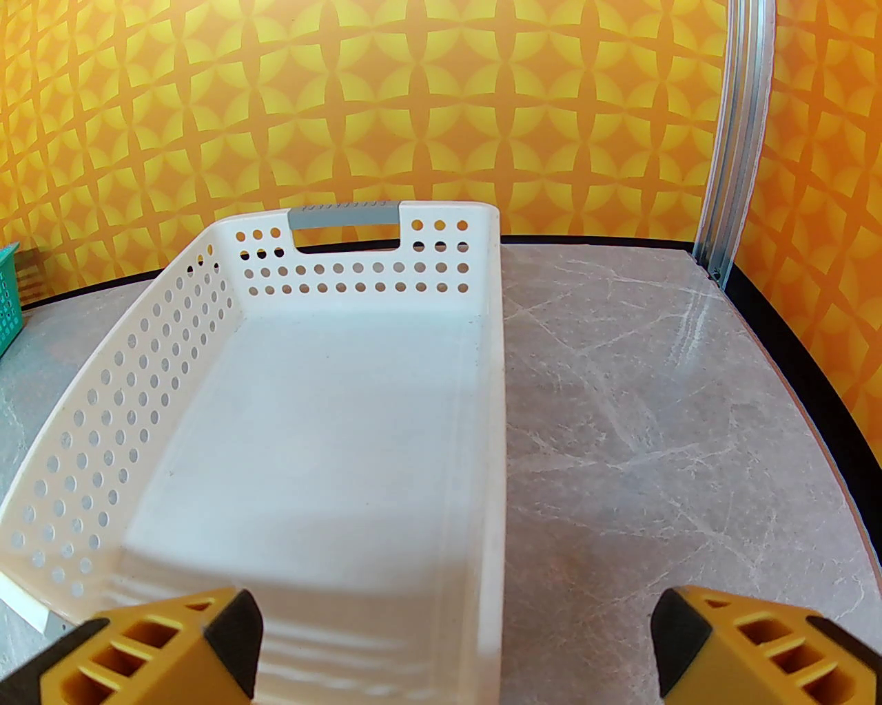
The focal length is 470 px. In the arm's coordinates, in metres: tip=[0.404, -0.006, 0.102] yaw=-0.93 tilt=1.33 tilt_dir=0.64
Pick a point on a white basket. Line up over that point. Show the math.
White basket: at (286, 427)
Spot straight below the gripper: (454, 687)
Gap right in the image ≈ -0.094 m
Gap up in the image ≈ 0.140 m
Image right, in the arm's axes = (cos(yaw), sin(yaw)) = (cos(-0.93), sin(-0.93)) = (0.598, -0.802)
Image up, in the arm's axes = (-sin(yaw), cos(yaw)) = (0.802, 0.598)
Move = gap right × image right + gap up × image up = -0.094 × (0.598, -0.802) + 0.140 × (0.802, 0.598) = (0.056, 0.159) m
Target = tip + move = (0.404, -0.006) + (0.056, 0.159) = (0.460, 0.153) m
Distance to move = √(0.056² + 0.159²) = 0.169 m
Lined up to begin with (within 0.02 m)? 0.169 ≥ 0.02, so no
